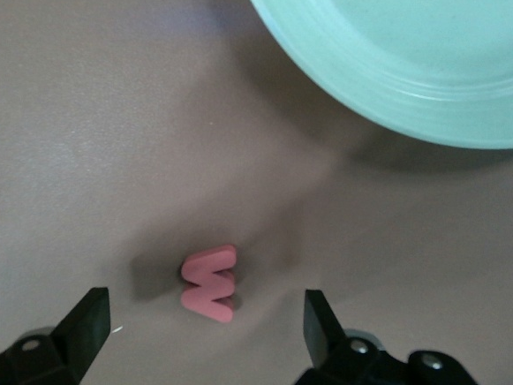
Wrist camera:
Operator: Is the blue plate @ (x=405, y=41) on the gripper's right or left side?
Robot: Hmm, right.
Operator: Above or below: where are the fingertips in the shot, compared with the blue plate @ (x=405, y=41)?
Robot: In the shot, the fingertips are below the blue plate @ (x=405, y=41).
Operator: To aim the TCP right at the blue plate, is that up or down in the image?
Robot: Up in the wrist-cam view.
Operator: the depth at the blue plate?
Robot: That's 5.2 inches.
